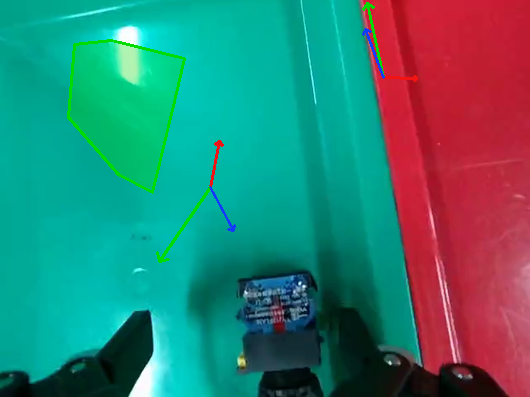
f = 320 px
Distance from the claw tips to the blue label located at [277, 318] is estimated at 2.1 cm.
